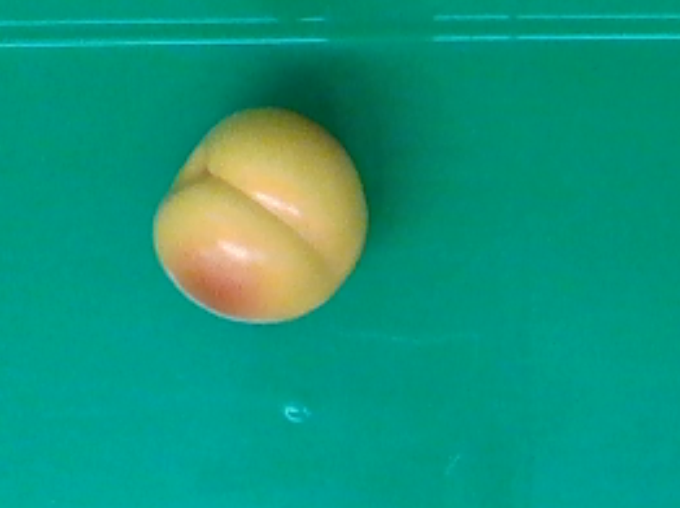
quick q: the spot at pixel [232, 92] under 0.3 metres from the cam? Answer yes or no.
No
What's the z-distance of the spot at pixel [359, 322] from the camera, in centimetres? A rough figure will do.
50 centimetres
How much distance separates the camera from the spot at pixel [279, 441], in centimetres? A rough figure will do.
50 centimetres
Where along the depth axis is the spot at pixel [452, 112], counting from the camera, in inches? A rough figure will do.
19 inches
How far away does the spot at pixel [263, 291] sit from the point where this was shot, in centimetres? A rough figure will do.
45 centimetres
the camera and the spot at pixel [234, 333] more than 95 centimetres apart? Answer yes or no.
No
